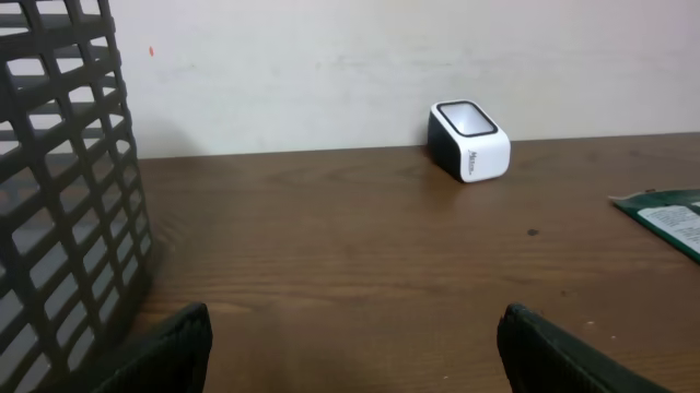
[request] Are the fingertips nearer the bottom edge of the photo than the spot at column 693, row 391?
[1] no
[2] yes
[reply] [1]
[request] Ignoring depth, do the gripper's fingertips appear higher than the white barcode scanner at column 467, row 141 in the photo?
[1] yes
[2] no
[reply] [2]
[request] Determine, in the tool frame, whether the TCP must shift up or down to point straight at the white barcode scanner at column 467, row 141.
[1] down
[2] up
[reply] [1]
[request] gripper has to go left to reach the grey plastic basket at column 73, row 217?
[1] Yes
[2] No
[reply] [1]
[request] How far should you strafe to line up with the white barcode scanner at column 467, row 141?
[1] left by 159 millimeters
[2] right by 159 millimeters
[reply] [2]
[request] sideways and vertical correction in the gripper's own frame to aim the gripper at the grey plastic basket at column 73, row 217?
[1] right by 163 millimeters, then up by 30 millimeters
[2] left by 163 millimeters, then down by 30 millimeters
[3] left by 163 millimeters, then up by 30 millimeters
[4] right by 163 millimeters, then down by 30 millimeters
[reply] [2]
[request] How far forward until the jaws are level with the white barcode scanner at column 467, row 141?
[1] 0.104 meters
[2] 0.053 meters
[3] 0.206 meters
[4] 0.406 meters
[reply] [4]
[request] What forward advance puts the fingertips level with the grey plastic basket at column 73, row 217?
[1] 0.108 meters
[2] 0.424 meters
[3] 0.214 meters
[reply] [1]
